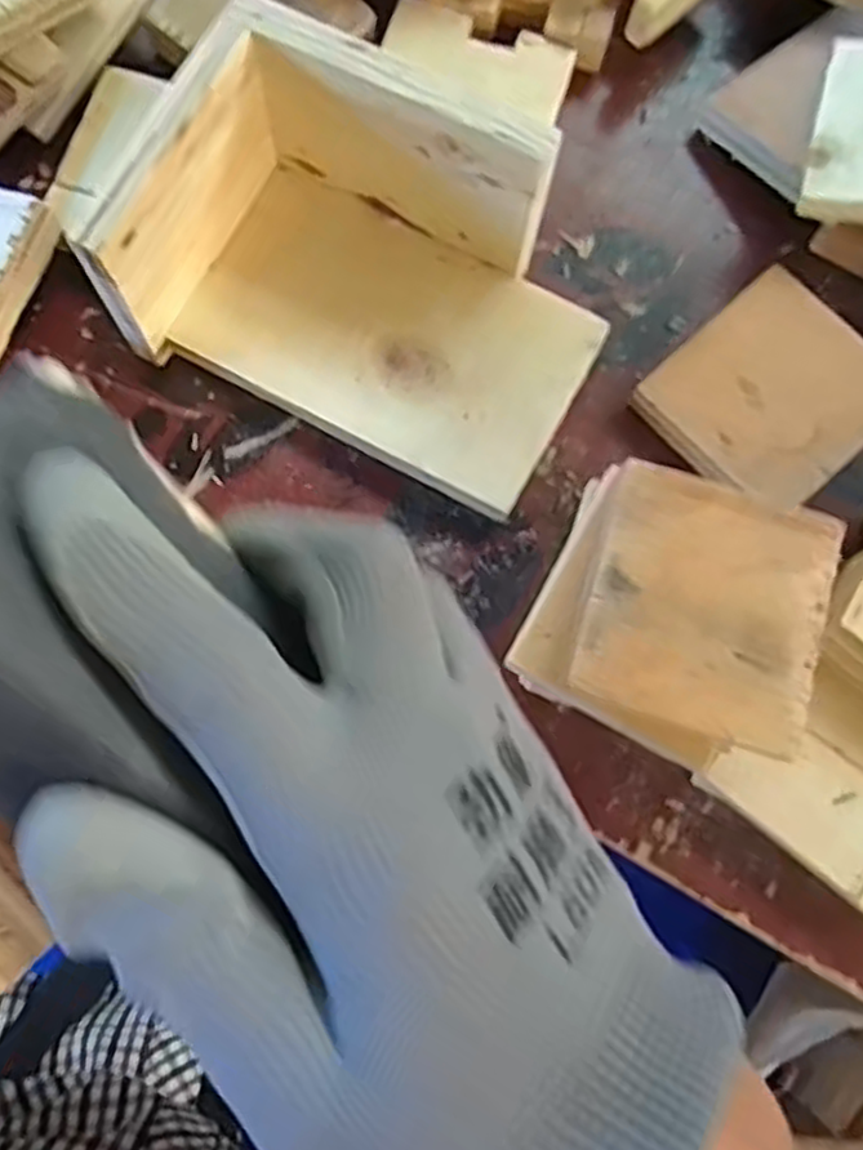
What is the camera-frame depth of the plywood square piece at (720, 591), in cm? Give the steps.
Edge pixels: (735, 490), (676, 727)
True size parallel to the image plane ≈ 8.9 cm
Size in the image = √((735 − 676)² + (727 − 490)²) = 244 px
Focal length ≈ 860 px
Distance = focal length × true size ÷ size in the image = 860 × 8.9 ÷ 244 = 31.4 cm
